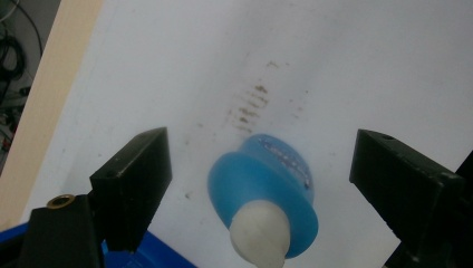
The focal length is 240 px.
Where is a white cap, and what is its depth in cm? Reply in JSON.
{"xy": [260, 231], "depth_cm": 12.3}
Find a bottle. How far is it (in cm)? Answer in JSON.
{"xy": [260, 185], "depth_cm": 15.0}
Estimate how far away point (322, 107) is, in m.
0.292
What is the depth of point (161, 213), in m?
0.356
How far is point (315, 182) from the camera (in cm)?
30.2
